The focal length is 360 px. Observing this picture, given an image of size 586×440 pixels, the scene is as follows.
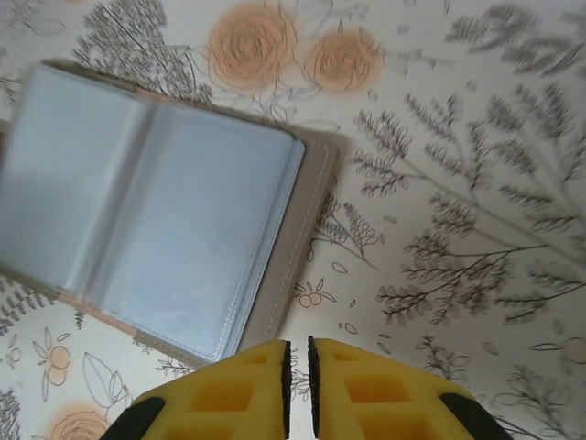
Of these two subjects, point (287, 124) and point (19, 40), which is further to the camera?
point (19, 40)

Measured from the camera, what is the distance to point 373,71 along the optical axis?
0.476 ft

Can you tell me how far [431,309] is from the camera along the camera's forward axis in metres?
0.13

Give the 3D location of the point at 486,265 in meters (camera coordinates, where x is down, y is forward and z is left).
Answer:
(0.017, 0.130, -0.070)

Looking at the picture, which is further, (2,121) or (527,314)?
(2,121)

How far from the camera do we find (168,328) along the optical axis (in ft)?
0.47

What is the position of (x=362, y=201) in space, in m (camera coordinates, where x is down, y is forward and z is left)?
(-0.007, 0.141, -0.026)

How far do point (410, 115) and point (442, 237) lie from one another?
0.05 metres

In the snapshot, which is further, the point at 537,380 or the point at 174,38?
the point at 174,38

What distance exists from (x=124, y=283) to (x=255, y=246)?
2.28 inches

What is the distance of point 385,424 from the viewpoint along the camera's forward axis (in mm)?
58

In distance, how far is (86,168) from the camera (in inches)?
6.53

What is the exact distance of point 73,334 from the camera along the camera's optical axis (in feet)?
0.53

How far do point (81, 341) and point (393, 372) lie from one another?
0.489 ft

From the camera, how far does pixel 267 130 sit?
151 millimetres

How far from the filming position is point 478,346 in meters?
0.13

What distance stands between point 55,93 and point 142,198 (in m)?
0.08
